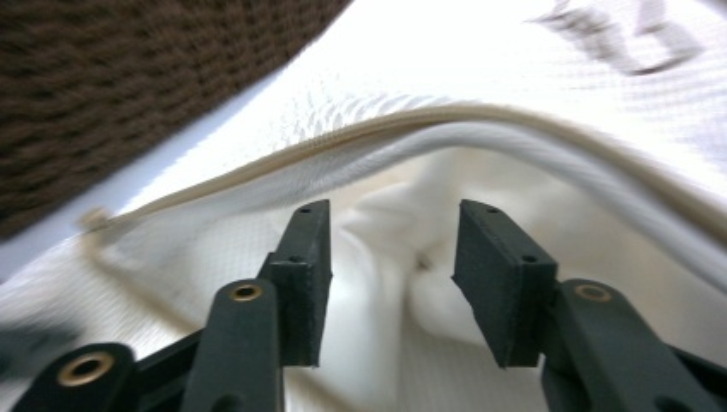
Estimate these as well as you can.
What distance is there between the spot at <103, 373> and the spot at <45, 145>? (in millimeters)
about 173 mm
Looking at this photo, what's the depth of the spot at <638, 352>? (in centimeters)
about 5.4 cm
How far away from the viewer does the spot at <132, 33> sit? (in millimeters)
about 189 mm
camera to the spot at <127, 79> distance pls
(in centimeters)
about 19.5 cm
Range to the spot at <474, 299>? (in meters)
about 0.091 m
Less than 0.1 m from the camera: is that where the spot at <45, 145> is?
no
